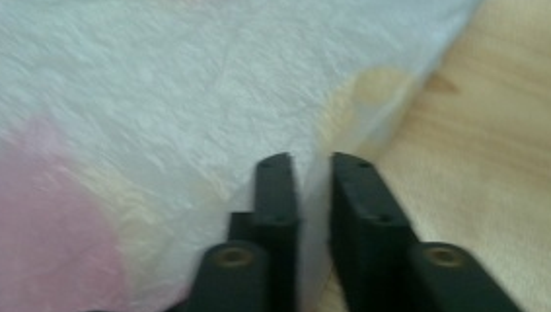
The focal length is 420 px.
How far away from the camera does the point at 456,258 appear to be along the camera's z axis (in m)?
0.068

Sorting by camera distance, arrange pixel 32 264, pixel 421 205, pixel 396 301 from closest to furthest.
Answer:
pixel 396 301 < pixel 32 264 < pixel 421 205

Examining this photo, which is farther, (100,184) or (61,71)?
(61,71)

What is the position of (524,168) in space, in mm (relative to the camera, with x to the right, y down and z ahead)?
(69, 4, 117)

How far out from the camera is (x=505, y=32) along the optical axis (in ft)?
0.431

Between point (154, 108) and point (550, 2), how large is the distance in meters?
0.126

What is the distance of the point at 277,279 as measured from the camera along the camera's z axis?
75 mm

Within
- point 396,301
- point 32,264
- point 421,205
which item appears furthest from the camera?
point 421,205

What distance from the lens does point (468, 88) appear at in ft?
0.411

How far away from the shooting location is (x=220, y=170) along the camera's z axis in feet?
0.330

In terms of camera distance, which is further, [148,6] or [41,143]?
[148,6]

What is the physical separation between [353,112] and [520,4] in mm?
75

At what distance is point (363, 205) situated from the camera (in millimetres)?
77

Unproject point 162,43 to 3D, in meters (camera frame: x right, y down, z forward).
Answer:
(-0.033, -0.033, 0.125)

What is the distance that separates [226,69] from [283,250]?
6.0cm

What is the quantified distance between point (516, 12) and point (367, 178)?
8.9cm

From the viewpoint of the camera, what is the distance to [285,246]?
0.245ft

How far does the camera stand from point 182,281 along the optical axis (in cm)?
9.2

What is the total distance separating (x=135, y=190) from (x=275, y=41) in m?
0.056

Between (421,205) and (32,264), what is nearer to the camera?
(32,264)

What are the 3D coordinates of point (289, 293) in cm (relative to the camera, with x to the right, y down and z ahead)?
(0.2, 2.5, 7.5)

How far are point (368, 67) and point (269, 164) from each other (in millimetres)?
40

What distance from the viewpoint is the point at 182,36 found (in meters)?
0.126
